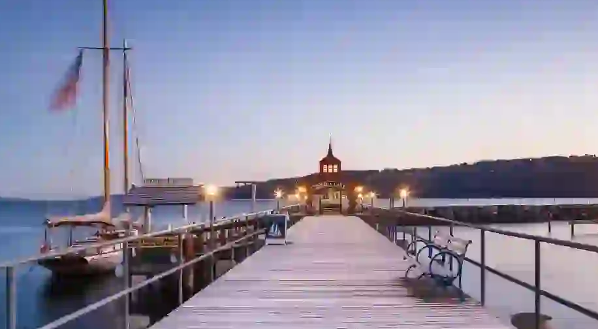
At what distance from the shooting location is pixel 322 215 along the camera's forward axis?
38.1m

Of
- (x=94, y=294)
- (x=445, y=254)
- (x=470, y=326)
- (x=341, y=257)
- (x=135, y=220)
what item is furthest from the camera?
(x=135, y=220)

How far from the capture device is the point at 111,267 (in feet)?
90.1

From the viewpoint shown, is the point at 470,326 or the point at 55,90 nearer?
the point at 470,326

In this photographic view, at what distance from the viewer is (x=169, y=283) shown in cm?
2237

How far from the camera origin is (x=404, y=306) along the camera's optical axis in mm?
7029

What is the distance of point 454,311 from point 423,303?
1.82 feet

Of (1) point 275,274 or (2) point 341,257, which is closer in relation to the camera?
(1) point 275,274

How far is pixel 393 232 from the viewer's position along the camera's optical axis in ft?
57.9

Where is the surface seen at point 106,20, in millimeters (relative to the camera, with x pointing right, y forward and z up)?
(-8404, 27920, 6300)

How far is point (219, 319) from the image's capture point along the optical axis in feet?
20.8

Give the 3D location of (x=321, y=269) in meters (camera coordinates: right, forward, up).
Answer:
(0.38, 10.61, -1.77)

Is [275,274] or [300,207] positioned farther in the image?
[300,207]

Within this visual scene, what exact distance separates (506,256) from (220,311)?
118 ft

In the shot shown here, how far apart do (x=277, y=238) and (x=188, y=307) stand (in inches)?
352

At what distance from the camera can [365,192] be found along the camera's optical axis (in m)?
47.0

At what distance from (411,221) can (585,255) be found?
91.8ft

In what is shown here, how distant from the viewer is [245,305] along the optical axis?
7150 millimetres

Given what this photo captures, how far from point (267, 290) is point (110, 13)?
22815 mm

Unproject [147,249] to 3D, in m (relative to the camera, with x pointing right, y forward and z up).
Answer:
(-6.23, 26.27, -3.50)

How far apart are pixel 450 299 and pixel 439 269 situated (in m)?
1.40

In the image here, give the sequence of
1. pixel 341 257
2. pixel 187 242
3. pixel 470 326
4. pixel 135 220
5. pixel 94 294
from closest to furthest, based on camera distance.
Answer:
pixel 470 326 → pixel 341 257 → pixel 187 242 → pixel 94 294 → pixel 135 220

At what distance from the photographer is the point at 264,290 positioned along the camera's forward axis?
8.31 meters
